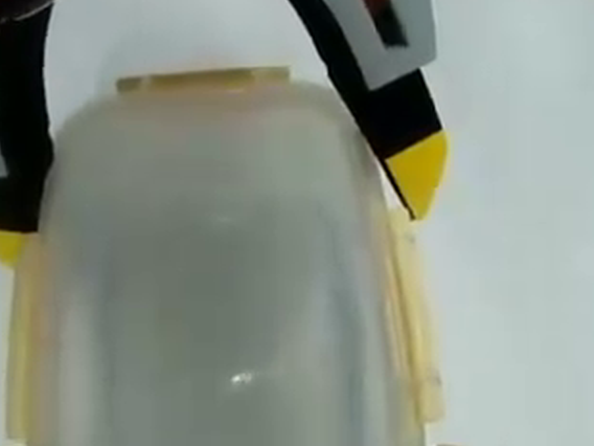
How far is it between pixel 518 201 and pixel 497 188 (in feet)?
0.055

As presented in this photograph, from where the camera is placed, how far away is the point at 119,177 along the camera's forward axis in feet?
0.518

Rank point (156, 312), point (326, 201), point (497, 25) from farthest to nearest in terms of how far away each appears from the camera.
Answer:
point (497, 25) > point (326, 201) > point (156, 312)

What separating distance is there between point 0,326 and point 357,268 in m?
0.170

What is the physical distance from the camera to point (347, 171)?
6.88 inches

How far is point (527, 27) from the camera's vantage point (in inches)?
13.23

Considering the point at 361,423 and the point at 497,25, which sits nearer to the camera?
the point at 361,423

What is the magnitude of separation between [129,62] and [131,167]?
12.0 centimetres

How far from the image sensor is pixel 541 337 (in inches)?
7.46

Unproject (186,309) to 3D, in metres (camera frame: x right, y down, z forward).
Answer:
(-0.041, 0.032, 0.144)

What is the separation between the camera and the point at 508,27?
0.325 m

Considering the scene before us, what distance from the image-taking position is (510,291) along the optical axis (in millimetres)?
198

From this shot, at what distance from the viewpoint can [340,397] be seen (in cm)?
13.6

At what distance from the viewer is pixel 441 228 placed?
20.8cm

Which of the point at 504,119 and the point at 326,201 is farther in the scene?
the point at 504,119

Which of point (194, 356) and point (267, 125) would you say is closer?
point (194, 356)

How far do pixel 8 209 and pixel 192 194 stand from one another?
0.248 ft

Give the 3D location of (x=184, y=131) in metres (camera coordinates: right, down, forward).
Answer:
(-0.048, -0.041, 0.170)

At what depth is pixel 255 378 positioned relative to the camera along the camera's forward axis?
0.445 ft

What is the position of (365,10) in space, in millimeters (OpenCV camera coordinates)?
(17, -48, 82)

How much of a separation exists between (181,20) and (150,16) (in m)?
0.026

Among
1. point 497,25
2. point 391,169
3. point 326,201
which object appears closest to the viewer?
point 391,169

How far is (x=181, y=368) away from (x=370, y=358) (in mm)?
69
